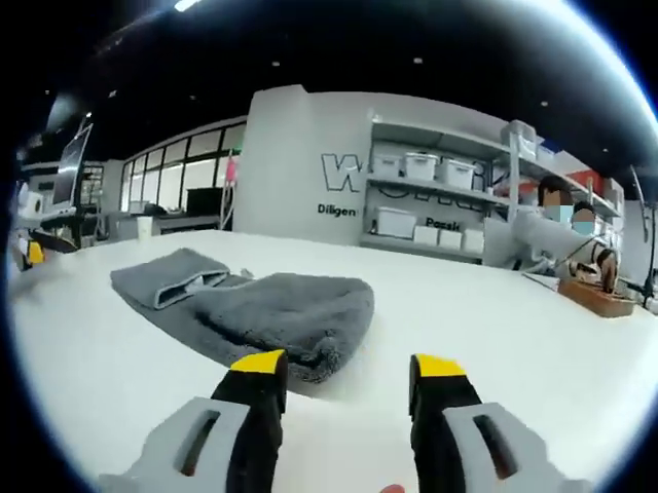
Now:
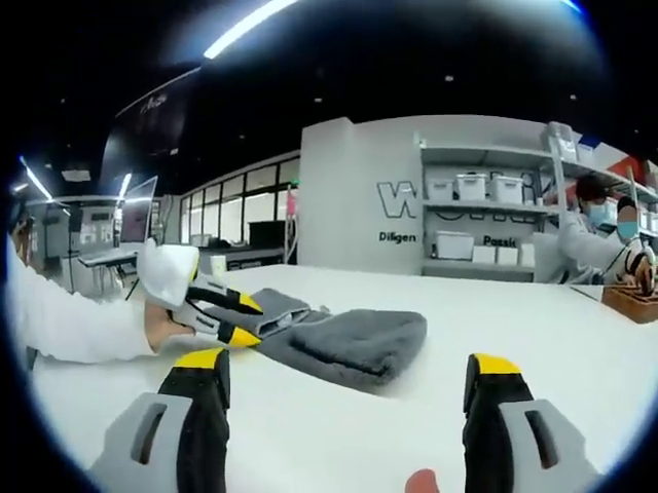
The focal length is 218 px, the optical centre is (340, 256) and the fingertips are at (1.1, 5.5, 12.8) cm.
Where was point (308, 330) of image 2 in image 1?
[217, 297]
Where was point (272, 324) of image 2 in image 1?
[178, 289]
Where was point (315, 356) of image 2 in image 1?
[221, 334]
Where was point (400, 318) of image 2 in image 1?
[338, 287]
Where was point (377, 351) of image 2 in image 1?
[310, 329]
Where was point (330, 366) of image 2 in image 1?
[240, 348]
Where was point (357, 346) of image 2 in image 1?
[282, 321]
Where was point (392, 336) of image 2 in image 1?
[329, 308]
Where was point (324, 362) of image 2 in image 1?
[232, 342]
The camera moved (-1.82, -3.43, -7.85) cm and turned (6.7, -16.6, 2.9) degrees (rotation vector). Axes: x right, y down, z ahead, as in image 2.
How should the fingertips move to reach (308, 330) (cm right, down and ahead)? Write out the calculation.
In image 1: (217, 297)
Lens distortion: too large to triangulate
Depth by eye: about 29.2 cm
Right of the camera: about -4.6 cm
Down from the camera: about 10.5 cm
Offset = (right, down, depth) - fingertips = (-4.6, 10.5, 29.2) - (1.1, 5.5, 12.8) = (-5.7, 5.0, 16.4) cm
Between the fingers? no
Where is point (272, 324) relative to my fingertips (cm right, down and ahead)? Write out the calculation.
In image 1: (178, 289)
Lens distortion: too large to triangulate
Depth by eye: about 33.9 cm
Right of the camera: about -11.3 cm
Down from the camera: about 11.3 cm
Offset = (right, down, depth) - fingertips = (-11.3, 11.3, 33.9) - (1.1, 5.5, 12.8) = (-12.4, 5.8, 21.1) cm
Between the fingers? no
